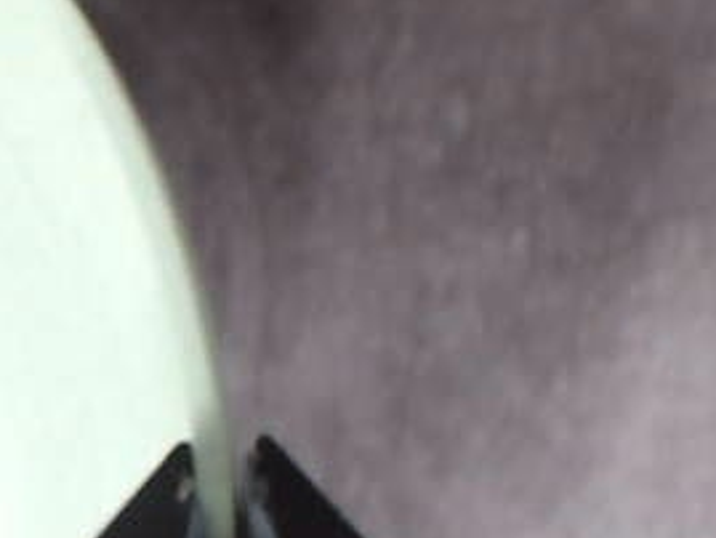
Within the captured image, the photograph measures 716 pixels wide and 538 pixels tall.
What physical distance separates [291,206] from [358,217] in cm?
1.2

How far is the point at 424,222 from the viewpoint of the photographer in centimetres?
20.1

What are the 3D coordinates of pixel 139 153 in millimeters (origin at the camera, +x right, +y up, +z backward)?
(-27, 14, -146)

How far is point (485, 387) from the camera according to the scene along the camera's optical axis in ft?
0.661

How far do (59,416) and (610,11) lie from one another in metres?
0.103

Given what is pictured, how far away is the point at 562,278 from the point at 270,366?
0.054m

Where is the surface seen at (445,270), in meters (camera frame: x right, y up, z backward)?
(0.014, 0.000, -0.201)

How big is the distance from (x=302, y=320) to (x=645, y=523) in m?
0.064

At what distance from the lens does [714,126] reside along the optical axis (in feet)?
0.607

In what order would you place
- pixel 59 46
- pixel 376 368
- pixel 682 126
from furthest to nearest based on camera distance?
pixel 376 368 > pixel 682 126 > pixel 59 46

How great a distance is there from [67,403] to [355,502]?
0.254 feet

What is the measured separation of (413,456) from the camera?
20.7 cm

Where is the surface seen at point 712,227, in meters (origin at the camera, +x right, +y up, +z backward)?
(0.053, 0.006, -0.187)

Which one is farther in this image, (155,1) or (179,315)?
(155,1)

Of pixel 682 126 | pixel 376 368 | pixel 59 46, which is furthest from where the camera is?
pixel 376 368

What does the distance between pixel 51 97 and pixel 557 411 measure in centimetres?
9.9

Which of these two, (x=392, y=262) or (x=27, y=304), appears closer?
(x=27, y=304)

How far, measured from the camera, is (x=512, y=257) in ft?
0.647

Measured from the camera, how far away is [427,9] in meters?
0.196

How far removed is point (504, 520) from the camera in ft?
0.667

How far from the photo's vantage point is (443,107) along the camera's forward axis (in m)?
0.198

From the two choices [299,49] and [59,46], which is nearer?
[59,46]

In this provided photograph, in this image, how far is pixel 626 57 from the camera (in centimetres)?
18.8
